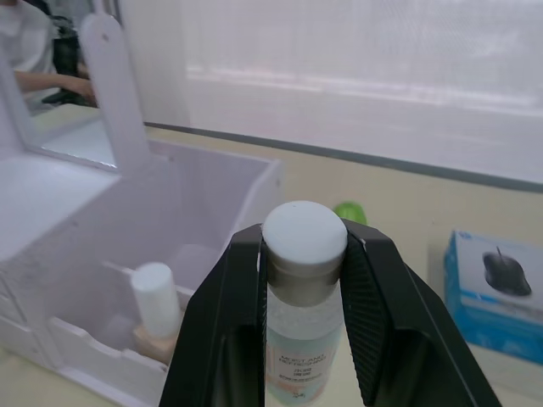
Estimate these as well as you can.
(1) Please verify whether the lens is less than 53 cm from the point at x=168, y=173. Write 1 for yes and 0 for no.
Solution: 1
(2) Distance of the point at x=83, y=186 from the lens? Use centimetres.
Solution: Roughly 28.4 cm
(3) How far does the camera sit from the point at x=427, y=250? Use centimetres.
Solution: Roughly 41.5 cm
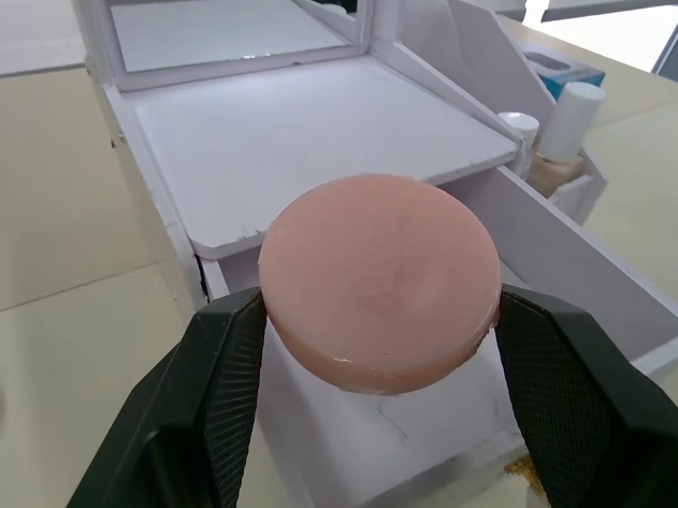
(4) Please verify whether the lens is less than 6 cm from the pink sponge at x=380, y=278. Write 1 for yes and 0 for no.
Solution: 0
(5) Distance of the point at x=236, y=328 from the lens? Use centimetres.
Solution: Roughly 8.1 cm
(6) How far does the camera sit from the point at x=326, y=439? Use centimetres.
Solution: Roughly 15.1 cm
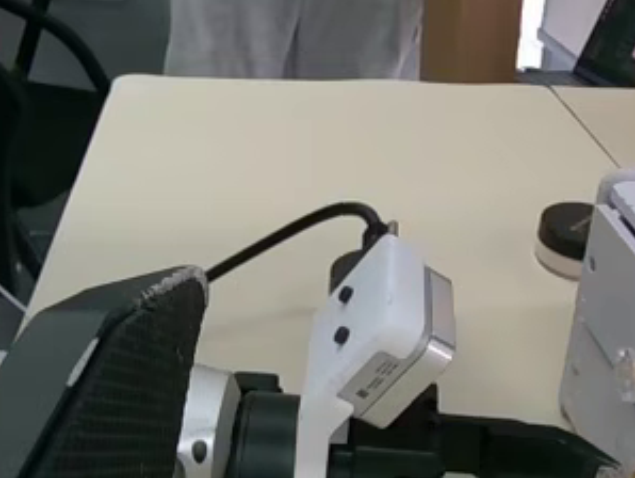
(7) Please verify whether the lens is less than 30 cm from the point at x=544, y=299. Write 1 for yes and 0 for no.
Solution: 0
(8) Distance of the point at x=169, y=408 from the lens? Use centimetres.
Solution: Roughly 9.2 cm
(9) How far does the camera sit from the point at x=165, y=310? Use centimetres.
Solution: Roughly 8.8 cm
